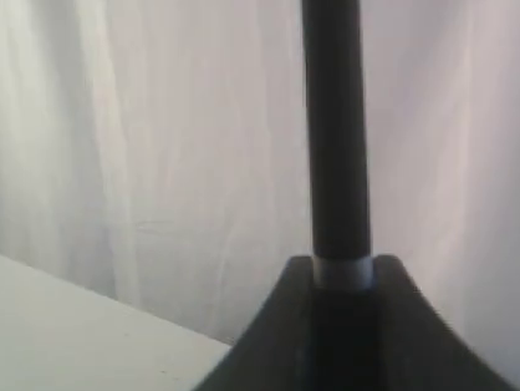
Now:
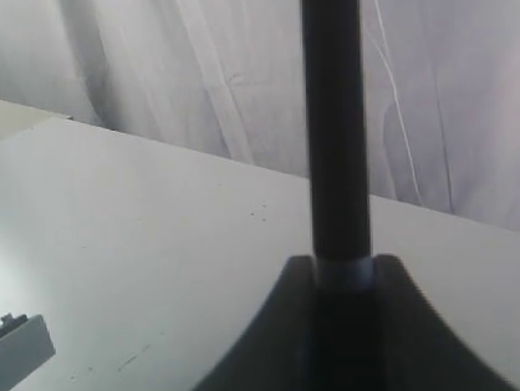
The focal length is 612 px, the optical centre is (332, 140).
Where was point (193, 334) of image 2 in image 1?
out of view
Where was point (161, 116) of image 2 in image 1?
[41, 241]
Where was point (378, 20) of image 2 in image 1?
[299, 209]
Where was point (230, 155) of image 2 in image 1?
[114, 293]
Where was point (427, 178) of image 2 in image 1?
hidden
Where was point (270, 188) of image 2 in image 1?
[173, 343]
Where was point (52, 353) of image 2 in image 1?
out of view
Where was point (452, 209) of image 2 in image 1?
hidden
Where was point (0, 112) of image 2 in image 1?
out of view
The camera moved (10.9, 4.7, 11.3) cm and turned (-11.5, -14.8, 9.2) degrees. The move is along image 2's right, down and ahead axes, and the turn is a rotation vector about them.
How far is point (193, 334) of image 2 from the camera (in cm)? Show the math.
Same point in image 1: out of view, so can't triangulate
Depth ≈ 49.9 cm
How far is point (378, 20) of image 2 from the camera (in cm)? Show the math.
Same point in image 1: (299, 209)
Lens distortion: small
Corrected for the turn = (299, 209) rotated by (11.5, 14.8, -9.2) degrees = (460, 77)
Parallax in x = 460 − 378 = 82 px
Pixels from centre = 460 − 332 = 128 px
Depth = (focal length × move right − pixels from centre × move ahead) / parallax = (612 × 10.9 − 128 × 11.3) / 82 = (6670.8 − 1446.4) / 82 = 5224.4 / 82 = 63.7 cm
